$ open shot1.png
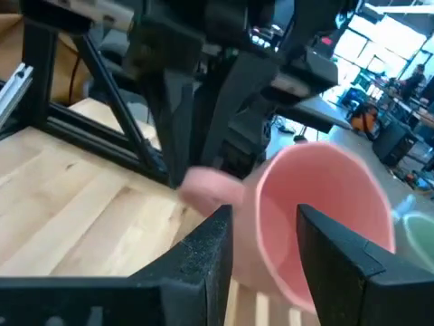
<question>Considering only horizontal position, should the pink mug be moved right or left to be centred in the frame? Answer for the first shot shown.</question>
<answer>Left</answer>
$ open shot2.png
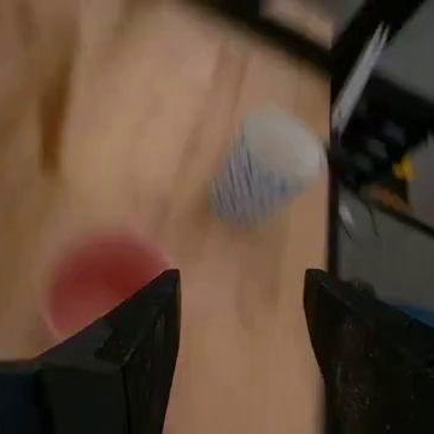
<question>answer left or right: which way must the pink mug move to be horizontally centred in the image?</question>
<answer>Right</answer>
